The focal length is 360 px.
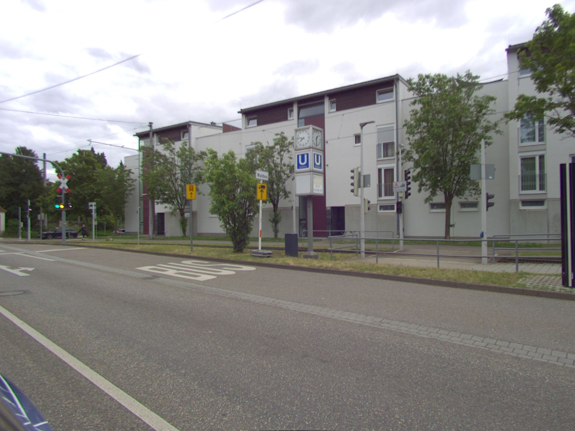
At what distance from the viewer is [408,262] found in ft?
40.5

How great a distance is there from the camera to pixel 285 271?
10.5 meters

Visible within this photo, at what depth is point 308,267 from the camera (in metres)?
10.5

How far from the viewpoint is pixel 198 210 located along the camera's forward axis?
116 feet

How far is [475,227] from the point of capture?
2199 centimetres

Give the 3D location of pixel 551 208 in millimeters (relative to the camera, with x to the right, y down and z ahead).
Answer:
(14519, -395, 19409)

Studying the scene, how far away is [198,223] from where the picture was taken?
1393 inches

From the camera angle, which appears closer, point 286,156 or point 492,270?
point 492,270

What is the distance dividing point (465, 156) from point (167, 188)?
24396 mm

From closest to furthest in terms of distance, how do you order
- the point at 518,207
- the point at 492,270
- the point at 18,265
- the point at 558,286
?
the point at 558,286
the point at 492,270
the point at 18,265
the point at 518,207

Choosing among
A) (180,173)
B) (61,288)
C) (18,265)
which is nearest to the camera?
(61,288)

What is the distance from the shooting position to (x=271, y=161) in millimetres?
29894

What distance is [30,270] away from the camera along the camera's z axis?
12.1 metres

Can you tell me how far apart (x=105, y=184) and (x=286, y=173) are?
77.6ft

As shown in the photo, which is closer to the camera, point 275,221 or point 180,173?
point 275,221

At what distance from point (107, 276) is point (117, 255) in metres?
6.78

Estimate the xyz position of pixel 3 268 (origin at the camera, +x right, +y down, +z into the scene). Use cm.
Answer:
(-1005, 181, 1293)

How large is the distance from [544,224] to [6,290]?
2357cm

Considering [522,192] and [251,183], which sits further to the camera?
[522,192]

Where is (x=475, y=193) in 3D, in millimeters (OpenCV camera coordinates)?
(10443, -1189, 19620)

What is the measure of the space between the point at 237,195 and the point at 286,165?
14.6 metres

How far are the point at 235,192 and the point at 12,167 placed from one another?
168 ft

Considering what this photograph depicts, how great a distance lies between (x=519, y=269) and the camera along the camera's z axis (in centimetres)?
980
